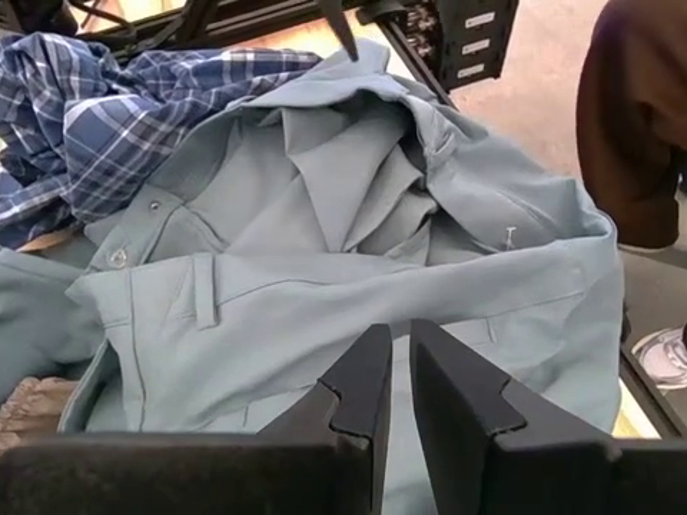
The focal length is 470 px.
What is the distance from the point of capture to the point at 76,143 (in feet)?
1.00

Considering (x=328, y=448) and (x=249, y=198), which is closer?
(x=328, y=448)

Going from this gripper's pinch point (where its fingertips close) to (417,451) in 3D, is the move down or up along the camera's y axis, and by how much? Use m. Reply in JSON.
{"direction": "down", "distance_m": 0.085}

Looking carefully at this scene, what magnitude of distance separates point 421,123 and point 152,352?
0.22 m

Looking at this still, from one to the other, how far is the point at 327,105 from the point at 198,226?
0.12 meters

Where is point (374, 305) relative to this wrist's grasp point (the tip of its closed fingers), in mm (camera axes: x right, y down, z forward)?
(3, 7, 157)

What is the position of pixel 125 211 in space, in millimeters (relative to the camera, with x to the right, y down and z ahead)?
(-152, -32, 330)

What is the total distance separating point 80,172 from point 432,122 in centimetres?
23.9

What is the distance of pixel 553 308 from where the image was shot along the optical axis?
0.889 feet

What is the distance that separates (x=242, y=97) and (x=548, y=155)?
1.20 metres

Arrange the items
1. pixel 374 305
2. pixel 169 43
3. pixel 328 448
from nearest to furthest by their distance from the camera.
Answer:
pixel 328 448, pixel 374 305, pixel 169 43

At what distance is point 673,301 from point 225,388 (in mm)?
1163

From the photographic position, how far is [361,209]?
0.32 meters

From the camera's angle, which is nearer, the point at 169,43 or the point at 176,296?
the point at 176,296

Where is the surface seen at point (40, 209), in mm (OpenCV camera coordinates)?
(-244, -39, 383)

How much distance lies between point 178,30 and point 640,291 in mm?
1101

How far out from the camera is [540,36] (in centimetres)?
159.5

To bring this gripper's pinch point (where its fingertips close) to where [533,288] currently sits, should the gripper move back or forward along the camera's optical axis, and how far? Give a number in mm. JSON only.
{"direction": "forward", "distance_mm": 163}

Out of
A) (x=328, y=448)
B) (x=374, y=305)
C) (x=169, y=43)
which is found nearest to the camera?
(x=328, y=448)

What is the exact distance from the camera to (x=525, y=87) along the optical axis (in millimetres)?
1473

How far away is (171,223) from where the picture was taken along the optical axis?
0.32 m

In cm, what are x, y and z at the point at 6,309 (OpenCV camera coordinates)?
(-24.6, 3.8, 34.6)

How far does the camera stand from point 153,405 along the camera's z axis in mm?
251

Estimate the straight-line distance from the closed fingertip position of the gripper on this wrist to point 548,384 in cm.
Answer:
20.0

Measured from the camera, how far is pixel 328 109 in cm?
32.6

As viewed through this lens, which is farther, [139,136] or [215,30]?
[215,30]

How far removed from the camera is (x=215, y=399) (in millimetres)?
249
